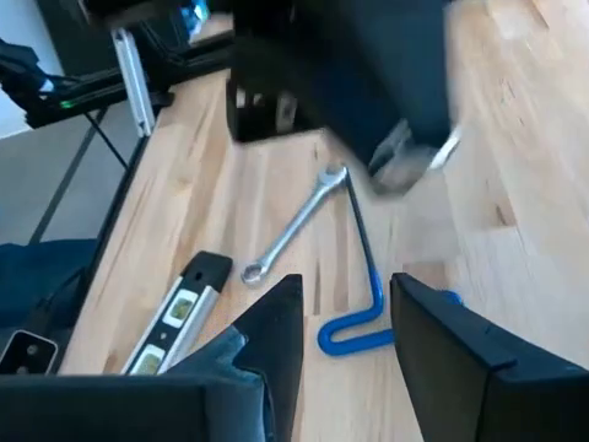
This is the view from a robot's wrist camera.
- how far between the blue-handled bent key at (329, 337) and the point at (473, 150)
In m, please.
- 0.204 m
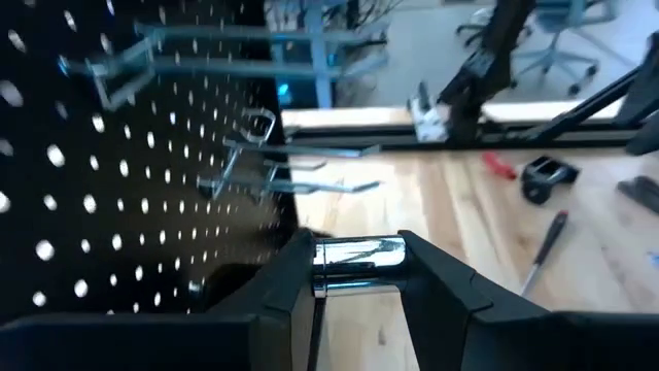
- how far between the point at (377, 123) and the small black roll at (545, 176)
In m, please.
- 0.330 m
